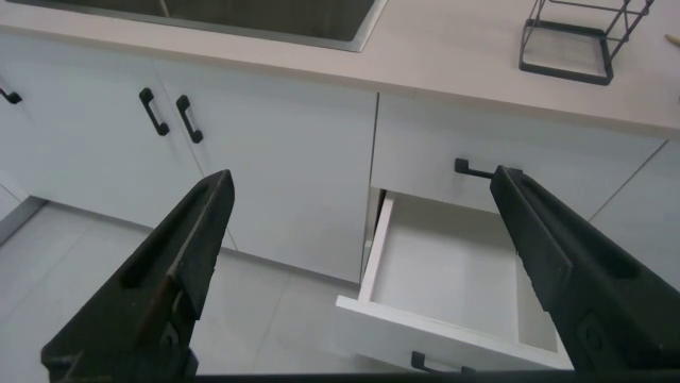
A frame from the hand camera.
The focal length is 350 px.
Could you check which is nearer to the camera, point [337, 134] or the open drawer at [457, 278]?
point [337, 134]
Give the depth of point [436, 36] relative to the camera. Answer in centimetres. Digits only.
56.7
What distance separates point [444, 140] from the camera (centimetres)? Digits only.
53.9
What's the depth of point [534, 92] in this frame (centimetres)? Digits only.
46.7
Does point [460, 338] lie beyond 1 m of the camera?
No.
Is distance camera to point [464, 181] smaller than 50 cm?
No.
